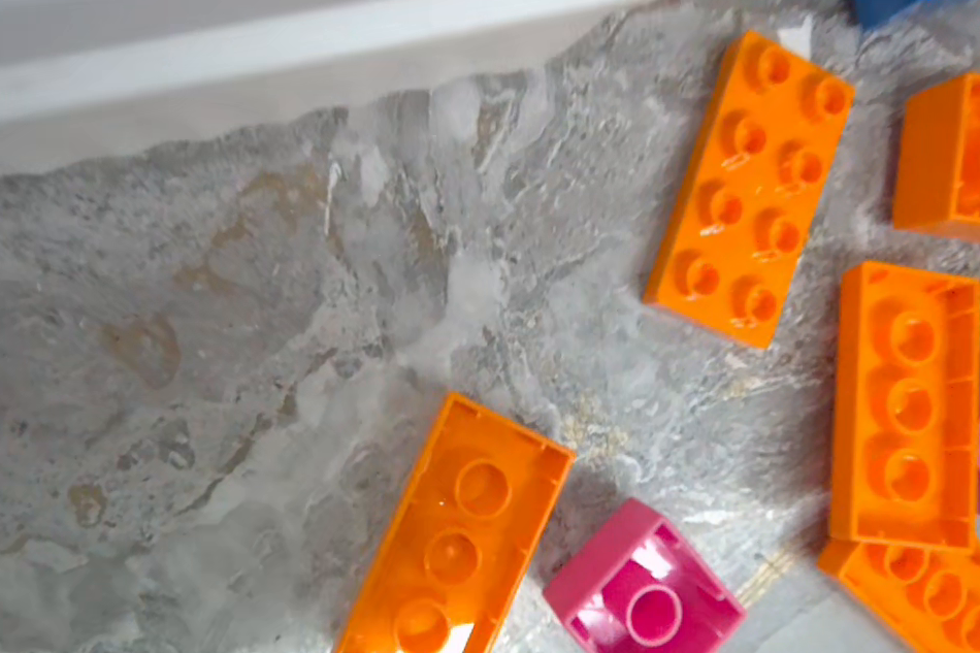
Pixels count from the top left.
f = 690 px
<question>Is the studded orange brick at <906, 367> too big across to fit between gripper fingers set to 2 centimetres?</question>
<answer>Yep.</answer>
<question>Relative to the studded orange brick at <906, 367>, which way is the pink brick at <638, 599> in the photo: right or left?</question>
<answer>left</answer>
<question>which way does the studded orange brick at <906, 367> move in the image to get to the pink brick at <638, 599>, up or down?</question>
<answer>down</answer>
